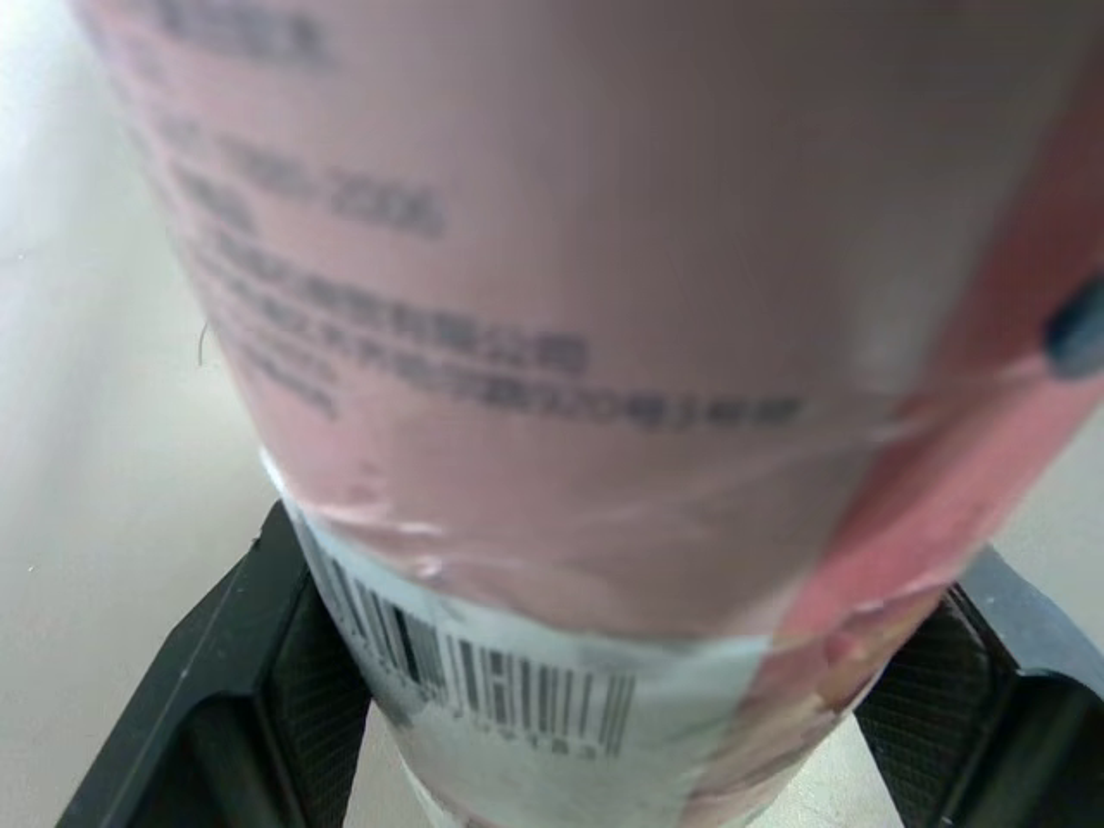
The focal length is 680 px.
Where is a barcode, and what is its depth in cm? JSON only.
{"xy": [504, 702], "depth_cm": 5.6}
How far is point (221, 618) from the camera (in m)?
0.06
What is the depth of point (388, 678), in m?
0.06
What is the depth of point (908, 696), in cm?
7.0
